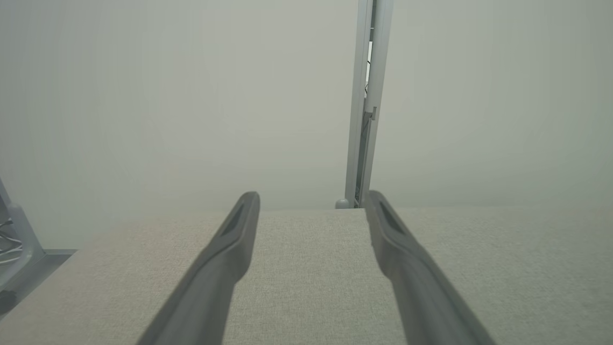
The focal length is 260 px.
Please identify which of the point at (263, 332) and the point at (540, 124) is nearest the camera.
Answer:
point at (263, 332)
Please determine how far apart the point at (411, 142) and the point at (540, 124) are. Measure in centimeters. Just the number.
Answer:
36.3
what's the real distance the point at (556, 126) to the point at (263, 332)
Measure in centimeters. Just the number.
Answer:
91.2
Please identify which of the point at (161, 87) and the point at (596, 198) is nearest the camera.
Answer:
point at (161, 87)
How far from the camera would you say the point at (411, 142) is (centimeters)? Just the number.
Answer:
71.8
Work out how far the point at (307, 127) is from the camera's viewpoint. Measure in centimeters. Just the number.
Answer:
69.5
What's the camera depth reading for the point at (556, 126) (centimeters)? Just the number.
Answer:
69.2
